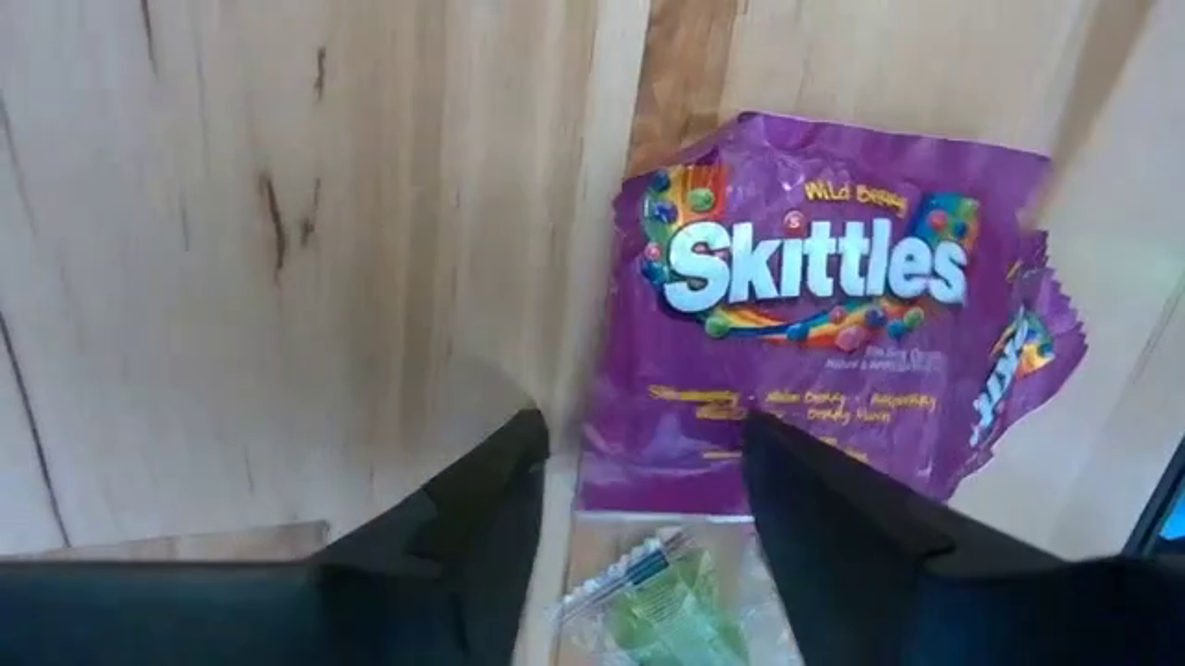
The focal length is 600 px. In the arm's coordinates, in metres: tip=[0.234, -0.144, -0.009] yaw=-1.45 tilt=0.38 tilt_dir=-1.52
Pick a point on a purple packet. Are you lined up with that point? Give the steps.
Purple packet: pixel (821, 248)
Going straight down, the gripper lands at: (651, 442)
Offset right in the picture: about 0.025 m
Offset up in the picture: about 0.036 m
Picture right, in the arm's axes = (cos(yaw), sin(yaw)) = (cos(-1.45), sin(-1.45)) = (0.121, -0.993)
Picture up, in the arm's axes = (-sin(yaw), cos(yaw)) = (0.993, 0.121)
Move = offset right * picture right + offset up * picture up = 0.025 * (0.121, -0.993) + 0.036 * (0.993, 0.121) = (0.039, -0.020) m
Goal = tip + move = (0.234, -0.144) + (0.039, -0.020) = (0.273, -0.164) m
Length of the move = sqrt(0.039^2 + (-0.020)^2) = 0.044 m
Lined up (within 0.02 m)? 0.044 >= 0.02, so no
